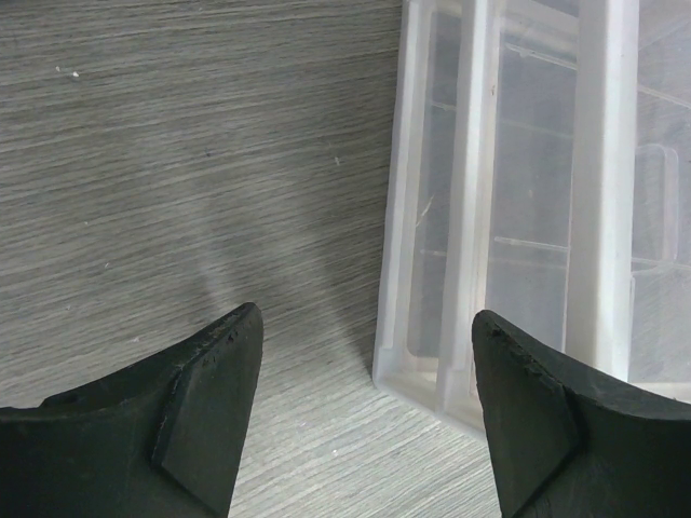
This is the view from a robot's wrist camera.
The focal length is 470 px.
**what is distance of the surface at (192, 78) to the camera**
0.221 m, roughly.

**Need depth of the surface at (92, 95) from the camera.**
Approximately 0.207 m.

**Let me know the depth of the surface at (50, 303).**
Looks like 0.198 m.

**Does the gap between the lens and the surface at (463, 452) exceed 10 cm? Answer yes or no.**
Yes.

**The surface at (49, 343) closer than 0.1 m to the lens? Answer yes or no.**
No.

